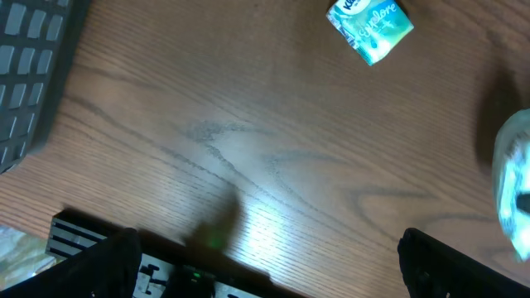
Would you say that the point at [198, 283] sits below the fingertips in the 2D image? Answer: yes
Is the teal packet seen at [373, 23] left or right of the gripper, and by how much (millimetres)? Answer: 107 millimetres right
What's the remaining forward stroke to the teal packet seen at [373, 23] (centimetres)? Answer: 22.6 centimetres
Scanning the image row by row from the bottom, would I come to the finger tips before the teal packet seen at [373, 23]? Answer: yes
